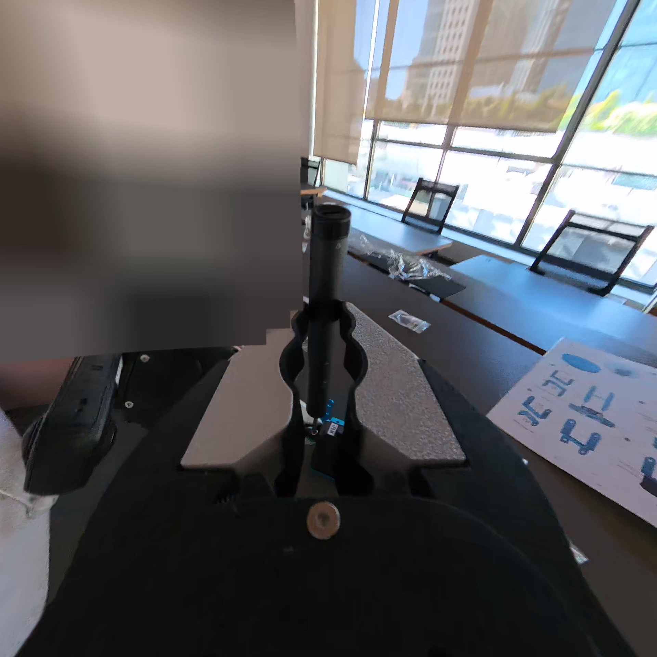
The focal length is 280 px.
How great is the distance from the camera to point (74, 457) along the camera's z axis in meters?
0.129

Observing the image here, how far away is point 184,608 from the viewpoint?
0.041 meters

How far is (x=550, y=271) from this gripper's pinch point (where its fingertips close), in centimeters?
244.6

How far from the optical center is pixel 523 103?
2.665 m

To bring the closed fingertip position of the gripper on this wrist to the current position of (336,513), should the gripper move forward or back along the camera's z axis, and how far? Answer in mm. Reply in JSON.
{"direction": "back", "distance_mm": 102}

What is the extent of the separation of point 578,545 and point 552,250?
92.55 inches

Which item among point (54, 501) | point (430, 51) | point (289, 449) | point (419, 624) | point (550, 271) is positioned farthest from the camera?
point (430, 51)

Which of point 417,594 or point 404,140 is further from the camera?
point 404,140

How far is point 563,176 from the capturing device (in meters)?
2.643

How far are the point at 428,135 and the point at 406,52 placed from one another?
0.956 m

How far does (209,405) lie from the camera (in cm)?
7.8

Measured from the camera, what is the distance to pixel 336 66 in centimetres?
398.2

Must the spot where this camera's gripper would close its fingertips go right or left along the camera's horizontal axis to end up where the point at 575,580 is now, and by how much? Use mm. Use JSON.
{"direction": "right", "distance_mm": 43}

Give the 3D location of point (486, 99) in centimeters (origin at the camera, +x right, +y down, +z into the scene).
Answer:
(164.2, -239.0, 287.2)

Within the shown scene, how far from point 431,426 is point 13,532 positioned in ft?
0.927

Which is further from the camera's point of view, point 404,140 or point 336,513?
point 404,140

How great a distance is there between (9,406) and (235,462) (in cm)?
35.4

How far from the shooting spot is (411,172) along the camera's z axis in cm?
381.2

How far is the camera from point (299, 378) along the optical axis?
0.352m

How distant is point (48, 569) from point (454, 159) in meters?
4.200

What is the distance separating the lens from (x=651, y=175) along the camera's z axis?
88.35 inches

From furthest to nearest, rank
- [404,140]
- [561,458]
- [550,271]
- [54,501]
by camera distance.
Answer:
[404,140], [550,271], [561,458], [54,501]

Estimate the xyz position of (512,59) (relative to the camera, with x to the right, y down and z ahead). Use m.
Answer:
(1.748, -2.559, 2.624)

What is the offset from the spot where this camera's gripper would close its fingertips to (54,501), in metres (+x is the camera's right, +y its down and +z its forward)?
(-0.207, 0.145, 0.056)

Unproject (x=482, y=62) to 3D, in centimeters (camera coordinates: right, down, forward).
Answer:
(157.0, -270.3, 280.0)

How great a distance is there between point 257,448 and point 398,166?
4.640m

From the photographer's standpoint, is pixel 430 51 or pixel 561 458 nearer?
pixel 561 458
